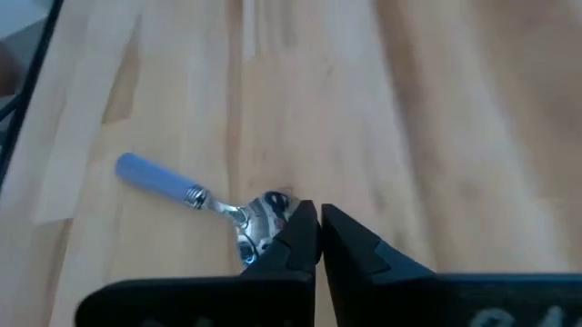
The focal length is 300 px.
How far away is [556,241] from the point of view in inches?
4.25

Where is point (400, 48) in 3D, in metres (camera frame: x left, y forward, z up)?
(-0.056, 0.159, 0.062)

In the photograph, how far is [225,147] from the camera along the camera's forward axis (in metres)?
0.18

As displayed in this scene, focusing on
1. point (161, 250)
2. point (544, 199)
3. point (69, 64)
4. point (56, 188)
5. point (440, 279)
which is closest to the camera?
point (440, 279)

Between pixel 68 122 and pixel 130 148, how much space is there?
0.09 metres

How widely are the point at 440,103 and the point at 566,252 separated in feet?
0.25

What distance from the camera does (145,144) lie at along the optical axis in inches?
7.93

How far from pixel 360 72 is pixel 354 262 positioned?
123mm

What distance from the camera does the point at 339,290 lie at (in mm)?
77

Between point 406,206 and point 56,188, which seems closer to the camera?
point 406,206

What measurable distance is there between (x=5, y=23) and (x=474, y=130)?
1.664 ft

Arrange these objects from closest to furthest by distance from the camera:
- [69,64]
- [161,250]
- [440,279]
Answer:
[440,279] < [161,250] < [69,64]

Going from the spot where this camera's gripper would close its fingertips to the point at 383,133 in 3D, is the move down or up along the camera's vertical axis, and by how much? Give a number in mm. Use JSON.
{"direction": "up", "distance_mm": 33}

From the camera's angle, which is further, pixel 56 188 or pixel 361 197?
pixel 56 188

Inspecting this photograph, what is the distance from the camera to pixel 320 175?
0.490 ft

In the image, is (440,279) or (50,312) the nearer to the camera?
(440,279)

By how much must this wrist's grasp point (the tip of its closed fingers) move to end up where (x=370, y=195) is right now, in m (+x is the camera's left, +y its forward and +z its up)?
(-0.024, 0.028, 0.004)

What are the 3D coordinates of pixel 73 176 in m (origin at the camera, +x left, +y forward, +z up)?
(0.167, 0.217, -0.010)

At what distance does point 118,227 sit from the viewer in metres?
0.18

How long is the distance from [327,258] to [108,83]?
0.808ft

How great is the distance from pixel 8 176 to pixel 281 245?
0.30 metres

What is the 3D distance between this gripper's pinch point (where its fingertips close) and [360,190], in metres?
0.04

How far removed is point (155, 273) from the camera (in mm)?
164

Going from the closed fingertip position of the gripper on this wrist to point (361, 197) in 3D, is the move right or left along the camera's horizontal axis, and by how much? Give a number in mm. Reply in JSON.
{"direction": "right", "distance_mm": 20}

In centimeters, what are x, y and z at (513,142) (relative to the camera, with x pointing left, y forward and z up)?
(-9.2, 12.4, 0.9)

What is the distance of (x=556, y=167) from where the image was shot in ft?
0.38

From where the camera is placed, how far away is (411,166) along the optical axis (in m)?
0.14
